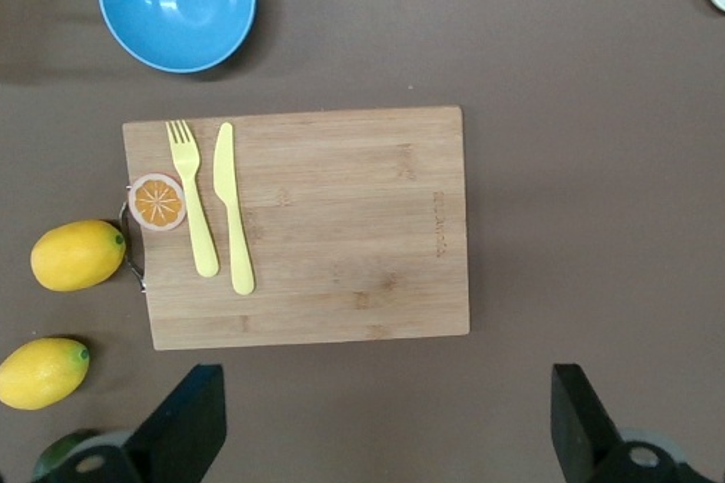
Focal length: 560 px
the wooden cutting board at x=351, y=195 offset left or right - Left 0.062 metres.
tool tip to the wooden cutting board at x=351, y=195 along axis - 0.389 metres.
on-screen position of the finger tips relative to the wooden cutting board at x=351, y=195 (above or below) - Below.
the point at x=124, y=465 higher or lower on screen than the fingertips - Lower.
